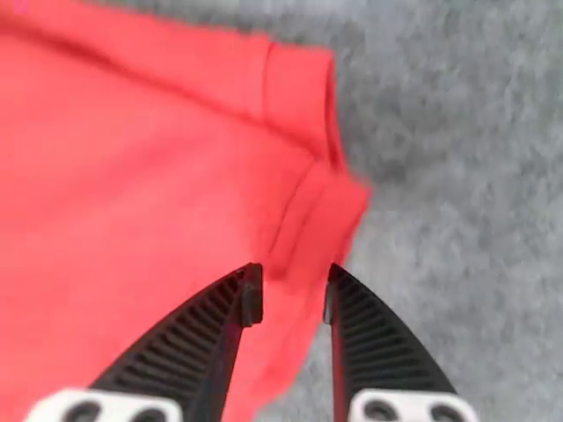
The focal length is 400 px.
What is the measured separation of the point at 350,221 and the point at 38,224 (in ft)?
0.402

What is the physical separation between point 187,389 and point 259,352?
0.103 metres

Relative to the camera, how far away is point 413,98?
5.75 inches

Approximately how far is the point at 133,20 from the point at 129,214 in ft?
0.227

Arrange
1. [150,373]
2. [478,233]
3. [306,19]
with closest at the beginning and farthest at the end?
1. [150,373]
2. [306,19]
3. [478,233]

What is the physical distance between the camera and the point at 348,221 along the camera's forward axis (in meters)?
0.156

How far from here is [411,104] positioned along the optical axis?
0.481 ft

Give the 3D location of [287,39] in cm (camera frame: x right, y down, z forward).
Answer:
(-0.1, -6.1, 14.0)

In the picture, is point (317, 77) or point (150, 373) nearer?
point (150, 373)

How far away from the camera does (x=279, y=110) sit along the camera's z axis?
146mm

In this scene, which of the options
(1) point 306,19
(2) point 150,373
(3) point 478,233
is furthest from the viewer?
(3) point 478,233

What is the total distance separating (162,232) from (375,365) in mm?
101

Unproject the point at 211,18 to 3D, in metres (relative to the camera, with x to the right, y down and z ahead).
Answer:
(-0.027, -0.067, 0.139)

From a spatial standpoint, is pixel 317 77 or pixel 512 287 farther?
pixel 512 287

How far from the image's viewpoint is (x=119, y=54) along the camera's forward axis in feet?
0.452

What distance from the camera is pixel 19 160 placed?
147 millimetres

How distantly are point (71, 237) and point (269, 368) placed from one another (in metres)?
0.102

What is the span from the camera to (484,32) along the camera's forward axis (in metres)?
0.139

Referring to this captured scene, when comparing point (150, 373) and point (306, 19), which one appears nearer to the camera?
point (150, 373)

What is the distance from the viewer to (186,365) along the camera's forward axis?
0.285ft

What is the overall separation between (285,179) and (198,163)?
0.110ft

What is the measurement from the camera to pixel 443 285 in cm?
16.9

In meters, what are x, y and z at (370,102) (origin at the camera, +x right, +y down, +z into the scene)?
(0.030, -0.040, 0.147)
